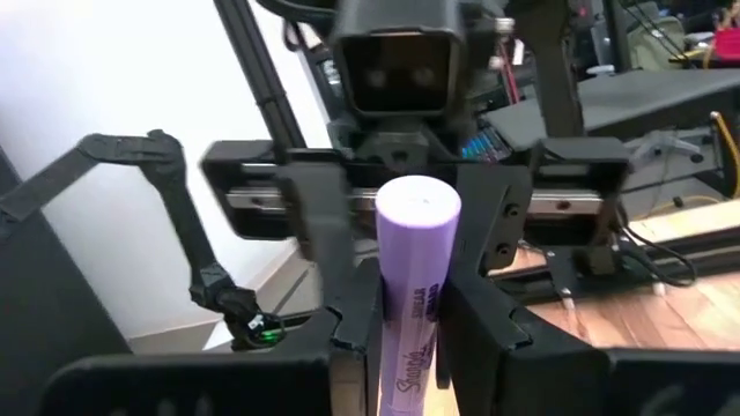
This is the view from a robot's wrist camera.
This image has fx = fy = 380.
the surface at <28, 316> z distance from camera:
57.6 inches
the surface at <379, 108> range from camera:
6.4 inches
the surface at <413, 238> to the surface at <453, 362> straight line:
1.2 inches
the surface at <441, 120> distance from viewpoint:
6.5 inches
camera-nearest of the surface at <216, 272> and the surface at <413, 238>:
The surface at <413, 238>
estimated depth of the surface at <453, 362>:
3.3 inches
the surface at <631, 194> distance from viewpoint:
86.4 inches
